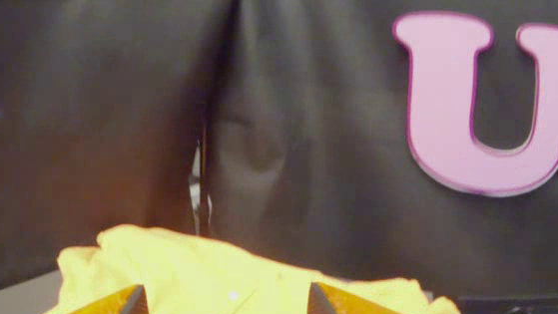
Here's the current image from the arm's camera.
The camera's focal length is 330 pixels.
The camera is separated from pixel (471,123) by 42.3 centimetres.
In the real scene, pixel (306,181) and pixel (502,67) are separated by 38.8 centimetres, point to point.
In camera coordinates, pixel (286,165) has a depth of 54.4 centimetres.
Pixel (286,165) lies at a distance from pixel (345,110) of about 14.3 centimetres.
